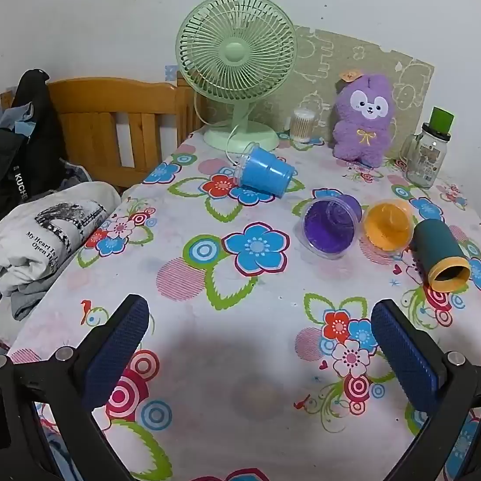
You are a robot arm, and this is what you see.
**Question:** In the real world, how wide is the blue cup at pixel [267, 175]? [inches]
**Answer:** Roughly 3.2 inches.

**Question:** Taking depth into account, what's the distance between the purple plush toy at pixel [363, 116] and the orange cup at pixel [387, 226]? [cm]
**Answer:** Roughly 28.6 centimeters.

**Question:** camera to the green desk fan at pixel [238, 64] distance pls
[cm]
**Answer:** Roughly 40.4 centimeters.

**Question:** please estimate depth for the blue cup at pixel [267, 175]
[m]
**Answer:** Roughly 0.410 meters.

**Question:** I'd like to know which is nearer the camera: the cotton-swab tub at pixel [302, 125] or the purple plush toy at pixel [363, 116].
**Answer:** The purple plush toy.

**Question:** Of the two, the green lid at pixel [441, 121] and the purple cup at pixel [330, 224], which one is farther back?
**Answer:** The green lid.

